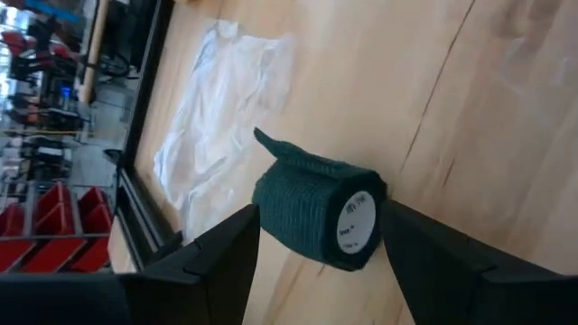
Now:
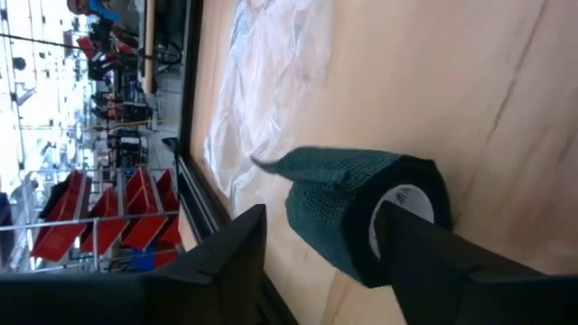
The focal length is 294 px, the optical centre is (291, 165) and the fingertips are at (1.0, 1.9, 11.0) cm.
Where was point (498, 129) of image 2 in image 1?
[409, 157]
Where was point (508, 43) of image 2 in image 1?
[418, 94]
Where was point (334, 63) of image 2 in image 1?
[292, 96]
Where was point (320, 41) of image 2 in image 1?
[281, 78]
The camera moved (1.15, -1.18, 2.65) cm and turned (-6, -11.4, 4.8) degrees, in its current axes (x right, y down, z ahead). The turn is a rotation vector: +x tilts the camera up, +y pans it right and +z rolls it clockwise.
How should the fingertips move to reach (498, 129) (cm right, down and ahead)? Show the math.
Same point in image 1: (409, 157)
Lens distortion: small
Without the rotation = (409, 157) rotated by (6, 11.4, -4.8) degrees = (483, 110)
Shift in y = 110 − 129 = -19 px
Pixels from centre = 110 − 165 = -55 px
Depth = (focal length × move down − pixels from centre × move ahead) / shift = (294 × (-1.18) − (-55) × 2.65) / (-19) = (-346.92 − (-145.75)) / (-19) = -201.17 / (-19) = 10.6 cm
Right of the camera = (x − centre x) × depth / focal length = (498 − 291) × 10.6 / 294 = 7.5 cm
Down from the camera = (y − centre y) × depth / focal length = (129 − 165) × 10.6 / 294 = -1.3 cm
From the fingertips = (right, down, depth) − fingertips = (7.5, -1.3, 10.6) − (1.0, 1.9, 11.0) = (6.5, -3.2, -0.4) cm
Would the fingertips close on that exact spot? no
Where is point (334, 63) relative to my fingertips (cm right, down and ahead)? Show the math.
Same point in image 1: (292, 96)
Lens distortion: small
Without the rotation = (292, 96) rotated by (6, 11.4, -4.8) degrees = (345, 58)
Shift in x = 345 − 334 = 11 px
Pixels from centre = 345 − 291 = 54 px
Depth = (focal length × move right − pixels from centre × move ahead) / shift = (294 × 1.15 − 54 × 2.65) / 11 = (338.1 − 143.1) / 11 = 195 / 11 = 17.7 cm
Right of the camera = (x − centre x) × depth / focal length = (334 − 291) × 17.7 / 294 = 2.6 cm
Down from the camera = (y − centre y) × depth / focal length = (63 − 165) × 17.7 / 294 = -6.1 cm
From the fingertips = (right, down, depth) − fingertips = (2.6, -6.1, 17.7) − (1.0, 1.9, 11.0) = (1.6, -8.0, 6.7) cm
Would the fingertips close on that exact spot? no
